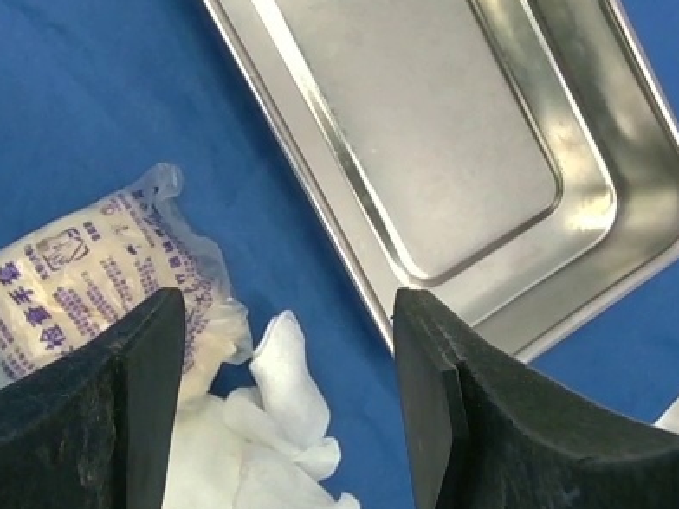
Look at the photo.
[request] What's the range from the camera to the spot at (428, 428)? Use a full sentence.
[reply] The depth of the spot at (428, 428) is 11.0cm.
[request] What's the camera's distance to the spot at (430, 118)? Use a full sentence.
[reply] The z-distance from the camera to the spot at (430, 118) is 30.3cm.
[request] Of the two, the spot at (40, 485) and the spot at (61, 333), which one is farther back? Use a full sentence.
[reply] Between the spot at (61, 333) and the spot at (40, 485), the one that lies farther from the camera is the spot at (61, 333).
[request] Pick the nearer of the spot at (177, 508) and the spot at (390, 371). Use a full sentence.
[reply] Of the spot at (177, 508) and the spot at (390, 371), the one in front from the camera's view is the spot at (177, 508).
